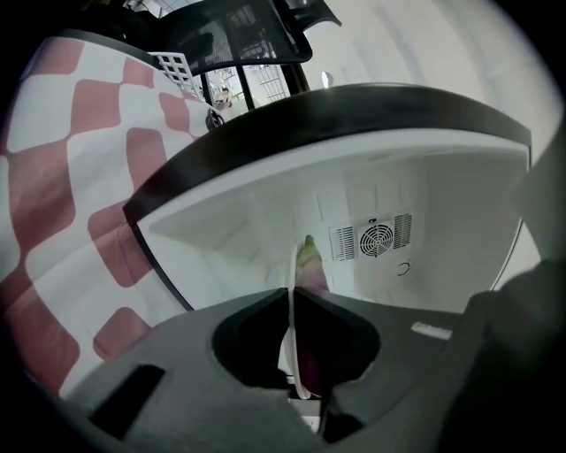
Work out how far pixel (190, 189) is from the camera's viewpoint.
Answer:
It's about 6.1cm away.
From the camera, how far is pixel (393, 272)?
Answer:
31.4cm, roughly.
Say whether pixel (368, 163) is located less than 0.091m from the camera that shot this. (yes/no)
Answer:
No
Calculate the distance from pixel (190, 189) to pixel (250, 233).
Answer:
Straight line: 20.5cm.
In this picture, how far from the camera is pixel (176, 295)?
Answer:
About 11.4cm from the camera.
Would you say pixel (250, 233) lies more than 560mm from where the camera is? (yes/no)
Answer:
No
